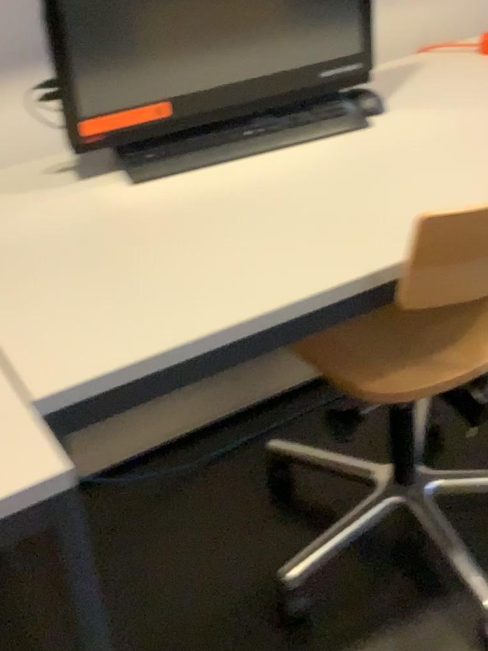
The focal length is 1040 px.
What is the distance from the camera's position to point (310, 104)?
1.86m

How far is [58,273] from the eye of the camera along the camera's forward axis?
146cm

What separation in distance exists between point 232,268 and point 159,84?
45 centimetres

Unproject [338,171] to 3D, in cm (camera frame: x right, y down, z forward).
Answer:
(16, -25, 168)

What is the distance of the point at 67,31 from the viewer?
163 centimetres

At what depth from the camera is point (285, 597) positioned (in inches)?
74.7

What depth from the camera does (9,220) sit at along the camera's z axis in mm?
1623

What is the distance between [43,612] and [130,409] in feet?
1.64

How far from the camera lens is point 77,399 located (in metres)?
1.25

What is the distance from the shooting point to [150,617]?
6.21 ft

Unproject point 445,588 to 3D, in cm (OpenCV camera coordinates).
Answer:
(35, 46, 188)

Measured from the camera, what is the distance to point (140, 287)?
1406 mm

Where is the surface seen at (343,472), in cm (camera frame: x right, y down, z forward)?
(20, 29, 210)

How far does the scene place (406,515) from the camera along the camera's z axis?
2008 mm
